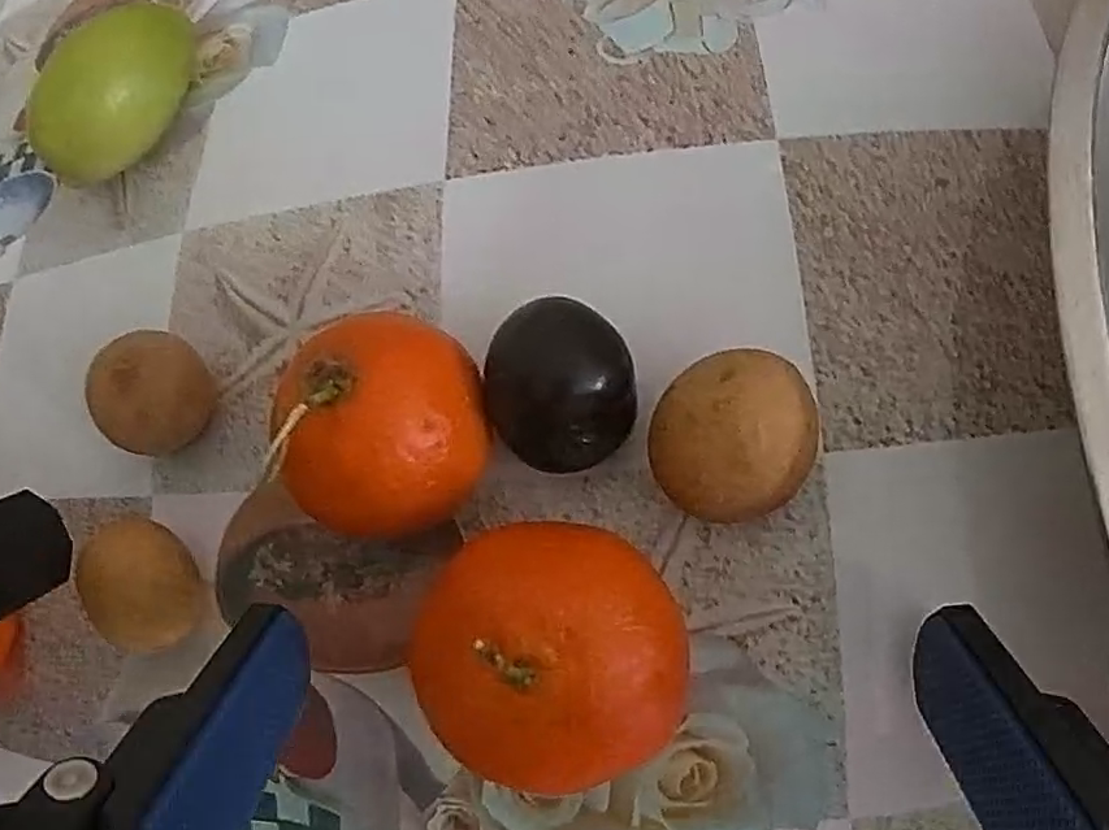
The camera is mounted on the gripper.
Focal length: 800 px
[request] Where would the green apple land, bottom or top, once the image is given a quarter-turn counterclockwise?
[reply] bottom
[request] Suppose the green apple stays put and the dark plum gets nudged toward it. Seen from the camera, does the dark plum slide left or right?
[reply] left
